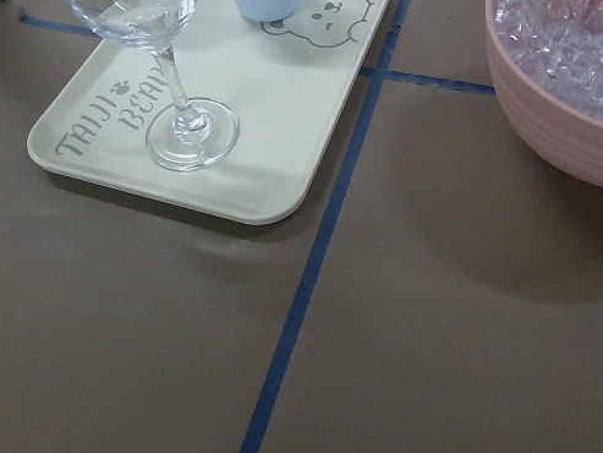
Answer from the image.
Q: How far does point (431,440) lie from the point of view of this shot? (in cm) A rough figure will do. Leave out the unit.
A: 30
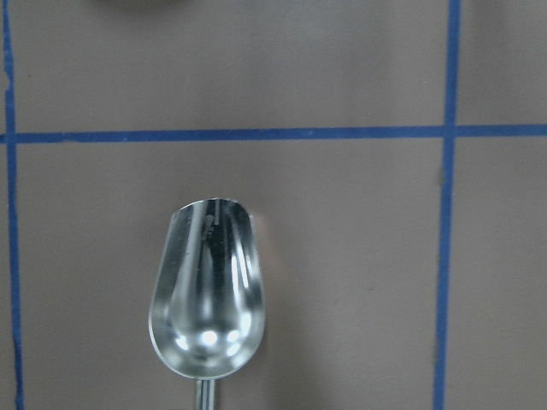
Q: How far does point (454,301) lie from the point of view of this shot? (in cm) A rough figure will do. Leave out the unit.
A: 35
